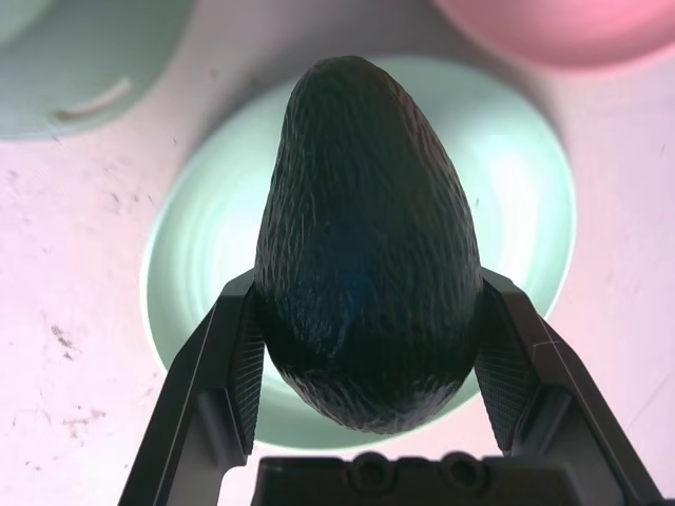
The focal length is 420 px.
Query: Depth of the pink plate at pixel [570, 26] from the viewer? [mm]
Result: Somewhere near 152mm.
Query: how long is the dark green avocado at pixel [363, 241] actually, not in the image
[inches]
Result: Approximately 3.3in.
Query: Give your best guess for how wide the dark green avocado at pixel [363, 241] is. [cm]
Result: Looks like 5.1cm.
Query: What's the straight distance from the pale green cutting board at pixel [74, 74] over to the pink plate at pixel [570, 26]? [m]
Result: roughly 0.174m
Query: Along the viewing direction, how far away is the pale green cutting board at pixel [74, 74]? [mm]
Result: About 132mm from the camera.
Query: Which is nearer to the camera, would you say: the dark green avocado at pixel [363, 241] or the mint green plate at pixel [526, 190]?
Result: I'd say the dark green avocado.
